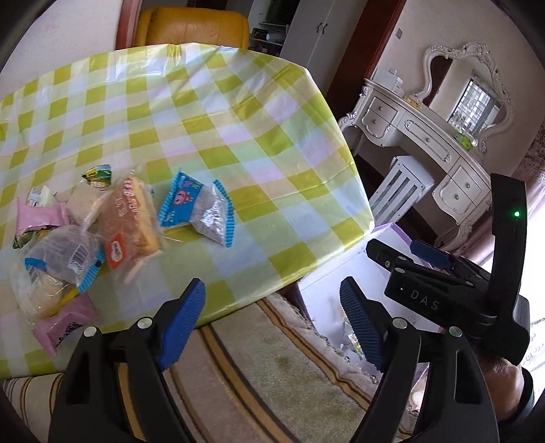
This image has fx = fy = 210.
The point at (135, 197) and the checked counter at (221, 136) differ in depth, and the closer of them is the point at (135, 197).
The estimated distance from the point at (420, 118) to the checked counter at (221, 136) is 124.1 cm.
Between the point at (155, 253) and the point at (368, 239), the distance is 38.2 cm.
The range from the camera to the point at (269, 253) is 24.3 cm.
From the look of it, the point at (358, 80) is 117.5 cm from the camera.
